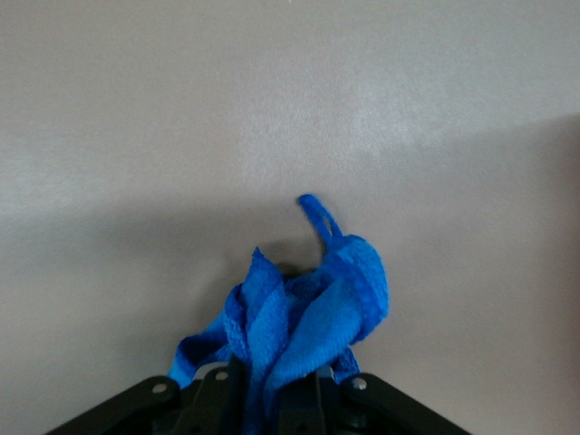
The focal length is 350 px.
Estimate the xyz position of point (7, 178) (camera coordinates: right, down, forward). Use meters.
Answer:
(-0.128, -0.018, 0.156)

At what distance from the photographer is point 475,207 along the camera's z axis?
0.165 meters

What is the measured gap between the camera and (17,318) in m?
0.163

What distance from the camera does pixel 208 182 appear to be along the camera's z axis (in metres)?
0.159

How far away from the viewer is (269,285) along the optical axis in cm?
13.4

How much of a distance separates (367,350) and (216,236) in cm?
9.1

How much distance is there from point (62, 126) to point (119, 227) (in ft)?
0.167

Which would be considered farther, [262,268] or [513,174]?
[513,174]

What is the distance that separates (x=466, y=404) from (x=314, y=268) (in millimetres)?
106

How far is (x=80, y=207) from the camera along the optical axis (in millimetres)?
158

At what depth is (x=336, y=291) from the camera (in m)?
0.128

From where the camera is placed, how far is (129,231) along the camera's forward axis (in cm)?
16.0

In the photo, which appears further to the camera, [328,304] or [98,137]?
[98,137]

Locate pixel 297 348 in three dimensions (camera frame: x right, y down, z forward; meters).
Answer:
(0.002, 0.043, 0.117)

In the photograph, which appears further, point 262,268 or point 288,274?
point 288,274

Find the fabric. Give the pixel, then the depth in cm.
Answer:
[313,304], 13.0 cm

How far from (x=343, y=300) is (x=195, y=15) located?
0.134 metres

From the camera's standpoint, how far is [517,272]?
0.169 metres
